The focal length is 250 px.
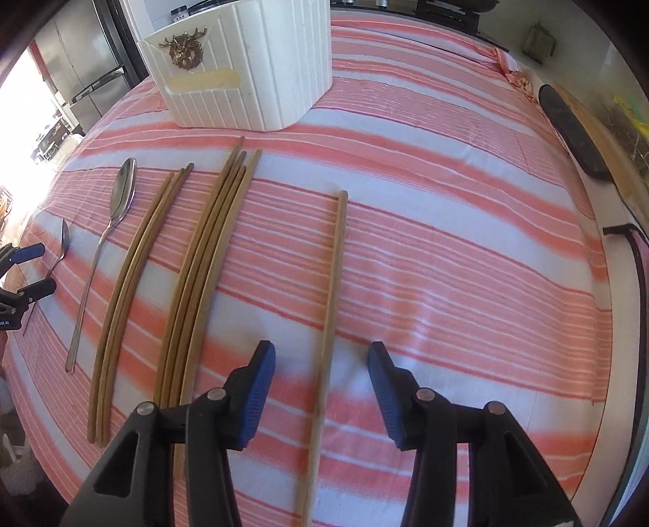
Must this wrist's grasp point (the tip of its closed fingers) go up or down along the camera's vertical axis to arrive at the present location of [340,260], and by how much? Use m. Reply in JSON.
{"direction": "up", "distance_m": 0.047}

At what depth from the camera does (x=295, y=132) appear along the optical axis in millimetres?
183

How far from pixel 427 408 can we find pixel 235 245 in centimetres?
13.3

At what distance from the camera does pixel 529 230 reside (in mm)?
140

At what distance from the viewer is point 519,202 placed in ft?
0.485

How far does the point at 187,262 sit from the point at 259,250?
4.9cm

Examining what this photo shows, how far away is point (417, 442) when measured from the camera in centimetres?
6.3

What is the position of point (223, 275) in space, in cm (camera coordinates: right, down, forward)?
(-5.8, -0.3, 14.1)

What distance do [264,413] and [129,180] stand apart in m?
0.215

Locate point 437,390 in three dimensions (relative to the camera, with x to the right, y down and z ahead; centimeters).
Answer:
(6.2, 5.8, 11.2)

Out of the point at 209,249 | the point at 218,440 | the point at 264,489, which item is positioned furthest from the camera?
the point at 209,249

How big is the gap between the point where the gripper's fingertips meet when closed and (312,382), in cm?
1.9

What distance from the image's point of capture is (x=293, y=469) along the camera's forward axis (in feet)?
0.332

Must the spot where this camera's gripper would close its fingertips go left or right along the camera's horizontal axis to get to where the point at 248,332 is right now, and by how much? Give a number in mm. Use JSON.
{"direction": "left", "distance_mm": 40}

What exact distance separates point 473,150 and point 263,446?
0.879ft

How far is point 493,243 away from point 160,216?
0.239m

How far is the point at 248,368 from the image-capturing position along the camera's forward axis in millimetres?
93

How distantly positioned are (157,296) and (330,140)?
0.561 ft

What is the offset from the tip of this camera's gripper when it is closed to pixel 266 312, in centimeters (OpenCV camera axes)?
(-3.0, -1.9, 0.3)

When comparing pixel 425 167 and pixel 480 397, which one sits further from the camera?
pixel 425 167

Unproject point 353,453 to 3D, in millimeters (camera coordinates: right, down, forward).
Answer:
(17, 88, 103)

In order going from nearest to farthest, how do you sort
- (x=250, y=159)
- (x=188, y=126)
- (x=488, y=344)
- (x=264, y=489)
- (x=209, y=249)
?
(x=264, y=489), (x=488, y=344), (x=209, y=249), (x=250, y=159), (x=188, y=126)

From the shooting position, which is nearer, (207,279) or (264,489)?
(264,489)

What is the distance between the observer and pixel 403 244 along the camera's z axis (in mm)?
142

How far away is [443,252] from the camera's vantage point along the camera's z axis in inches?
5.46

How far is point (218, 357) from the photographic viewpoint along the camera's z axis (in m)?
0.124

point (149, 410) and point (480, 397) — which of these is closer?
point (149, 410)
